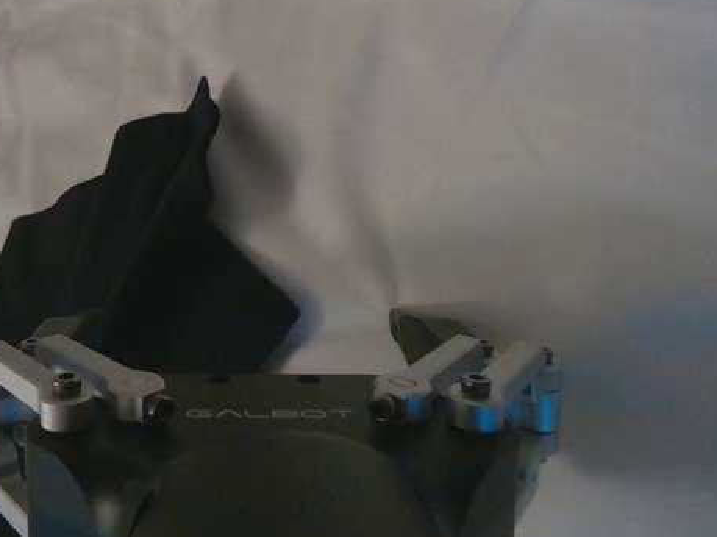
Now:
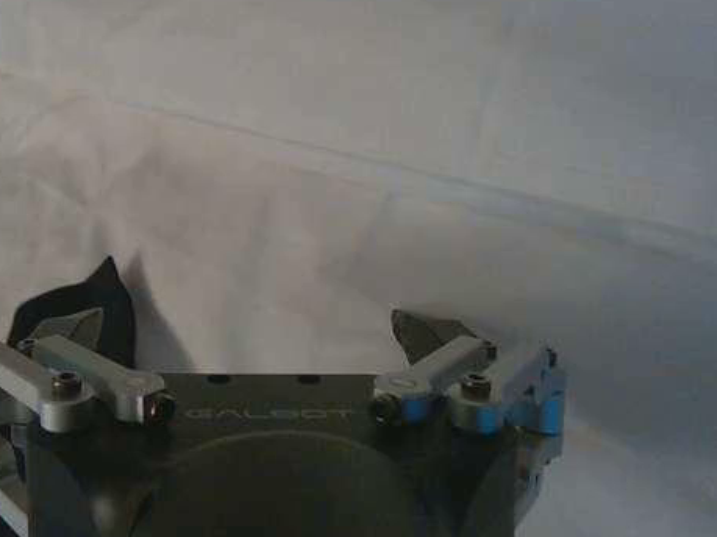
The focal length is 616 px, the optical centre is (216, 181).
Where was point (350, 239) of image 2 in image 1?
[481, 50]
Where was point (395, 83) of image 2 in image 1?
out of view
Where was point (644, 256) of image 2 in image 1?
out of view
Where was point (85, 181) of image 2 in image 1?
[167, 18]
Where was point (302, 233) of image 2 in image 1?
[420, 48]
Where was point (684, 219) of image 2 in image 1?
out of view
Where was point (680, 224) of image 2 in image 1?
out of view
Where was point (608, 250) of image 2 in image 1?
out of view
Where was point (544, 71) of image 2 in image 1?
out of view
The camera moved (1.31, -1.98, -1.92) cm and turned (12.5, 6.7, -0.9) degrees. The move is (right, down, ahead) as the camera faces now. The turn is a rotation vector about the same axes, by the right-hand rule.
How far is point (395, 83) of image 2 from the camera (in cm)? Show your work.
In image 1: out of view, so can't triangulate
Estimated depth ≈ 22.9 cm
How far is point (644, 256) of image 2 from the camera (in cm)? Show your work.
In image 1: out of view, so can't triangulate
Estimated depth ≈ 17.0 cm
